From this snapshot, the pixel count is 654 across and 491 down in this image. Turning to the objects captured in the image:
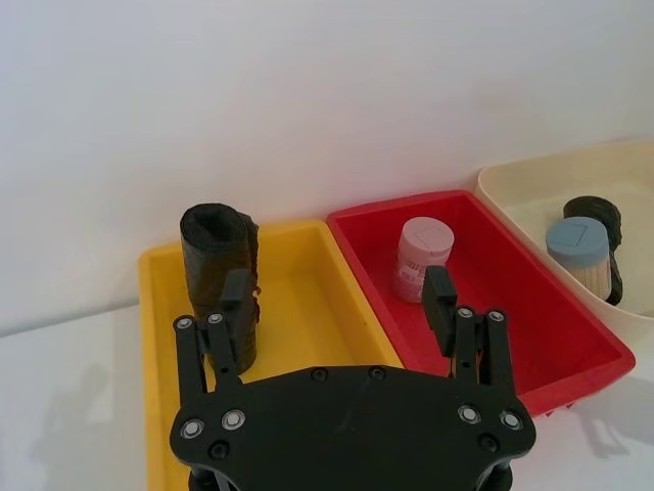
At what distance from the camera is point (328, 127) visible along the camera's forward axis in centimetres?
36.7

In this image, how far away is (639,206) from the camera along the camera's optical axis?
61.4 centimetres

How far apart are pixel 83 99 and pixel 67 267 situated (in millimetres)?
162

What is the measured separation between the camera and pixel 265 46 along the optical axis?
29.7 centimetres

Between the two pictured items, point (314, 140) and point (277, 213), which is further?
point (277, 213)

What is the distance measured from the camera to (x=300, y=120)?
34.9cm

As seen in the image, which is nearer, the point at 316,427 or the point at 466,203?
the point at 316,427

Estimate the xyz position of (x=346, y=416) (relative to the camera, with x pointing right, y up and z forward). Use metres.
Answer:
(0.006, -0.048, 0.113)

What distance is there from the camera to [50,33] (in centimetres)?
23.8

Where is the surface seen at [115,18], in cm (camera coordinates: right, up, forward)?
(-13.0, 14.1, 24.6)

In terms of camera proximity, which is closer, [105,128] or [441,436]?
[441,436]

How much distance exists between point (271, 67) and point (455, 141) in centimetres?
24.1

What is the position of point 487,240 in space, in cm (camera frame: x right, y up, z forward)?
(18.6, 0.7, 45.9)

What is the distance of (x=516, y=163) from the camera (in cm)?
52.8

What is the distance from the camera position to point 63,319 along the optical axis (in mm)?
395

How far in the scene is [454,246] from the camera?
515mm

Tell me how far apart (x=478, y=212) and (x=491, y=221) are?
2.3 centimetres

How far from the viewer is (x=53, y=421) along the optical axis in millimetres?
321

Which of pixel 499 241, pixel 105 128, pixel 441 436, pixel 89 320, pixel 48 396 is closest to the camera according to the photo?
pixel 441 436

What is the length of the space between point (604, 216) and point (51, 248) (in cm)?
63.2

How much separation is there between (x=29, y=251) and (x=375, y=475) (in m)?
0.356

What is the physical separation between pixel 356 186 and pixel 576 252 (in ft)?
0.818

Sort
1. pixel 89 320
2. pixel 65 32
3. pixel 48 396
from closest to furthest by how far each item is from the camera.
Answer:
1. pixel 65 32
2. pixel 48 396
3. pixel 89 320
